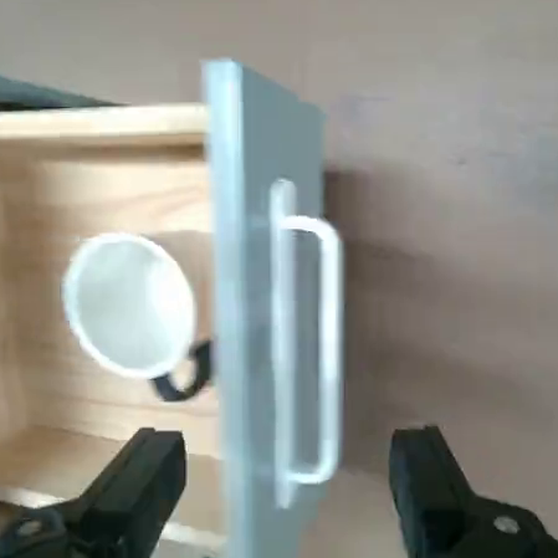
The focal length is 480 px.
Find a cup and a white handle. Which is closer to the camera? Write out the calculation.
Cup: at (132, 315), depth ≈ 36.2 cm
White handle: at (286, 221), depth ≈ 26.3 cm
Comparison: 26.3 < 36.2
Closer to the camera: white handle
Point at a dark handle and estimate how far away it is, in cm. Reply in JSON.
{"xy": [170, 393], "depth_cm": 33.4}
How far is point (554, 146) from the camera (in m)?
0.45
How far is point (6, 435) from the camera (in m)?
0.45
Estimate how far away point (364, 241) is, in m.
0.52
